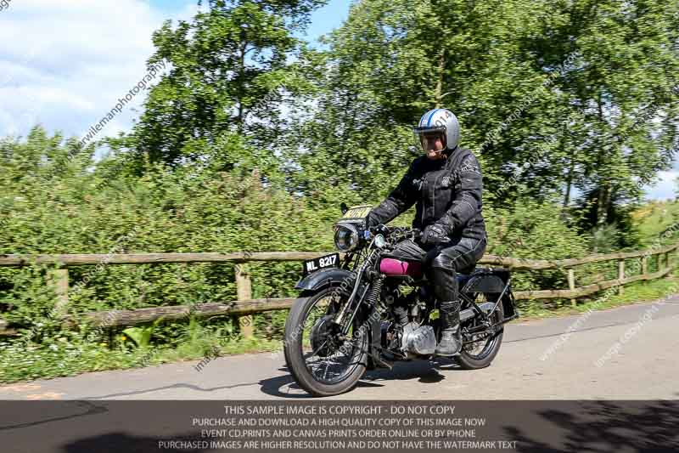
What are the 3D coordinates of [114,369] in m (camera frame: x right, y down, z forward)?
(-2.25, 1.43, 6.60)

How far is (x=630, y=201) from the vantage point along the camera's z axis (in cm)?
2483

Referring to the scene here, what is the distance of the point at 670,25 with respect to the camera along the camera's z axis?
25.0 meters

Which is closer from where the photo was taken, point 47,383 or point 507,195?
point 47,383

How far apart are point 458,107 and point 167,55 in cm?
1140

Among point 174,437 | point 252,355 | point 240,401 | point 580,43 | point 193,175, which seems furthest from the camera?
point 580,43

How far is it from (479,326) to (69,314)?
13.9ft

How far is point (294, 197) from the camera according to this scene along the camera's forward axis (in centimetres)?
1094

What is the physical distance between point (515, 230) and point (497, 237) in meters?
0.52

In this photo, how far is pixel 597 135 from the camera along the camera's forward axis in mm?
24516

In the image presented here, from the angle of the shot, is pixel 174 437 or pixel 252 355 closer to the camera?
pixel 174 437

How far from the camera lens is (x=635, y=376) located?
6.42 m

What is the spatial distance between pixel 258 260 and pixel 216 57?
696 inches

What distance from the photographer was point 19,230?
7414 millimetres

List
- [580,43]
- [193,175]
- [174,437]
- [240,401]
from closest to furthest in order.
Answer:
[174,437], [240,401], [193,175], [580,43]

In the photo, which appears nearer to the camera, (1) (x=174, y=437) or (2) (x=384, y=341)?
(1) (x=174, y=437)

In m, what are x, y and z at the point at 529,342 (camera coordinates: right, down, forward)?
(2.42, 1.48, 8.42)

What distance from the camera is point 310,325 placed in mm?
5379

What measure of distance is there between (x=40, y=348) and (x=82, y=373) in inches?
23.8

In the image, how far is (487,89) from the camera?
25.3 meters

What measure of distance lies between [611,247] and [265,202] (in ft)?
54.2

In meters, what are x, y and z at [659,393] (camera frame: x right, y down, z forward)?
(2.78, 1.45, 5.72)

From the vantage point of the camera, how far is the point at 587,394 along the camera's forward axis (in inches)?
222
